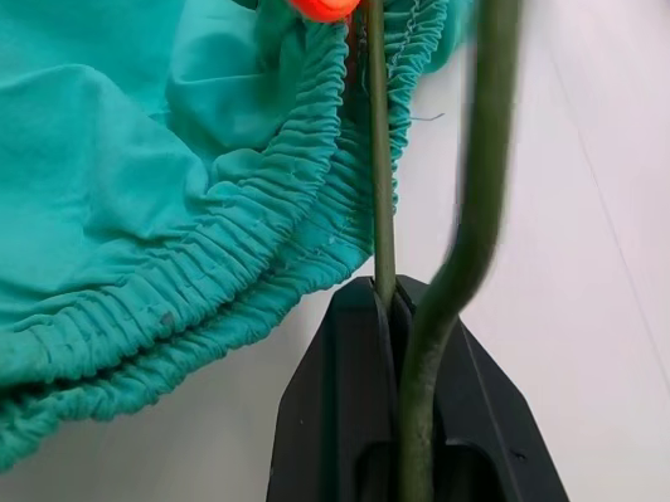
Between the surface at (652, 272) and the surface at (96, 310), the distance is 0.32 metres.
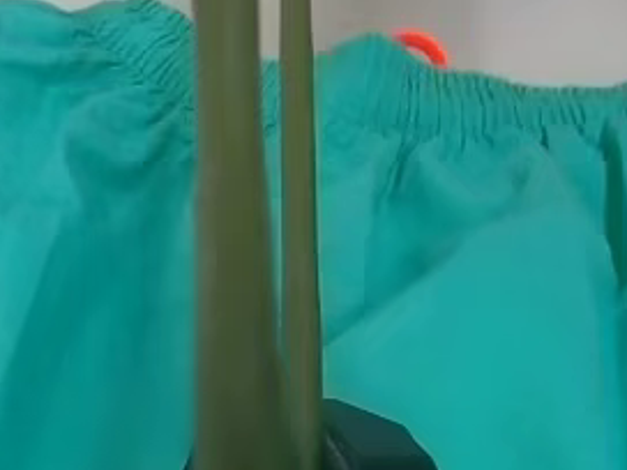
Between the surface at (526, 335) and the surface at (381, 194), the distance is 0.05 metres.
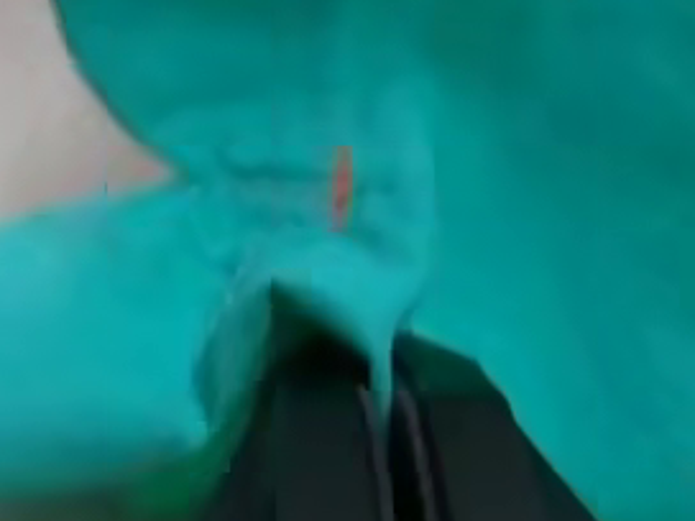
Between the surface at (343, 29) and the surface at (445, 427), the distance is 0.06 metres.
